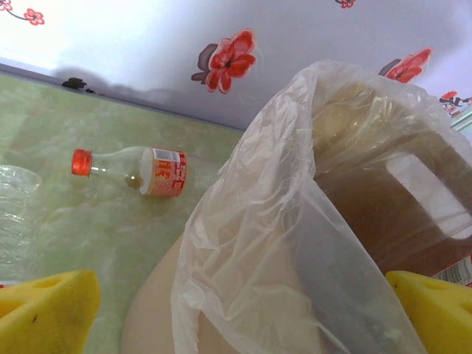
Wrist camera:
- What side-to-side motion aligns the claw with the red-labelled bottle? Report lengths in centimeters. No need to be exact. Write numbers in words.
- ten centimetres left
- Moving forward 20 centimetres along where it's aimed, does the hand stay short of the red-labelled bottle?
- yes
